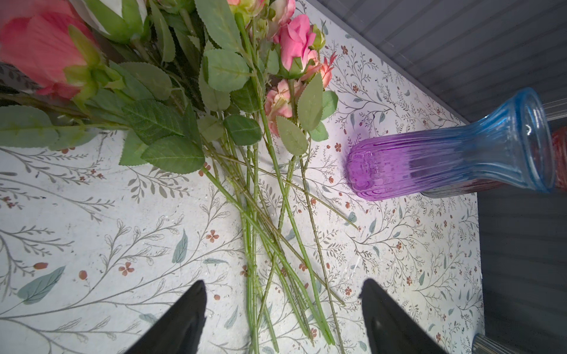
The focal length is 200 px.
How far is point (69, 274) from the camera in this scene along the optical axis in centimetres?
18.4

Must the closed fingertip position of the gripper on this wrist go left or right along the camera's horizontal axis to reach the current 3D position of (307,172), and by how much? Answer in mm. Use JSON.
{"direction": "right", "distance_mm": 40}

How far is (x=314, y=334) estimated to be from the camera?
30.2cm

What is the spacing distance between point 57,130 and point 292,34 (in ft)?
0.787

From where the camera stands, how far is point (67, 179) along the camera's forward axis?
0.190m

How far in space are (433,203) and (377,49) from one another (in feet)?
1.261

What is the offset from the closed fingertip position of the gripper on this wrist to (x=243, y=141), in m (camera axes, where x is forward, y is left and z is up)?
(0.105, 0.039, 0.085)

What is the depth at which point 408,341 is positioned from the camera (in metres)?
0.061

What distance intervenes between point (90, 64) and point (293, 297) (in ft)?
1.074

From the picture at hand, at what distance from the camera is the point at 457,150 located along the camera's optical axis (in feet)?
0.765

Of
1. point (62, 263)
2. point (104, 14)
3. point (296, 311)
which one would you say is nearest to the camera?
point (104, 14)

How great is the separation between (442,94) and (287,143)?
62.5 cm

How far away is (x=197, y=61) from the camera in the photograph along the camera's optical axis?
0.204 meters

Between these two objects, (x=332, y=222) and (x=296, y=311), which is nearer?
(x=296, y=311)

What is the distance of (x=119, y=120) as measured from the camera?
0.633 ft

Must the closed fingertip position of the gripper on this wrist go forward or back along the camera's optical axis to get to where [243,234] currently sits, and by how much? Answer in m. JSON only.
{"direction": "forward", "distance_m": 0.146}

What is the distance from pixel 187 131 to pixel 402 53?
55.5cm

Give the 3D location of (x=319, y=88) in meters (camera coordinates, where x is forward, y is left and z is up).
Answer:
(0.267, -0.048, 0.111)

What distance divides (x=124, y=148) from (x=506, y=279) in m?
0.972

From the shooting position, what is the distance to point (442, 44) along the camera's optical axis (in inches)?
18.11

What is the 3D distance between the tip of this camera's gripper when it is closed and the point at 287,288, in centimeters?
20.5

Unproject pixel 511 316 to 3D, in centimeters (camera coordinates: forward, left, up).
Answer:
(56.9, -65.5, -37.6)

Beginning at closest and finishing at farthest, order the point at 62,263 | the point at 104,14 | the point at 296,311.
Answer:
the point at 104,14, the point at 62,263, the point at 296,311

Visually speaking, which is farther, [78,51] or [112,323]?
[112,323]

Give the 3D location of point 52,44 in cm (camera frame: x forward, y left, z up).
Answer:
(15.2, 17.8, 9.5)

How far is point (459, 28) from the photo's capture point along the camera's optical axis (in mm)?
420
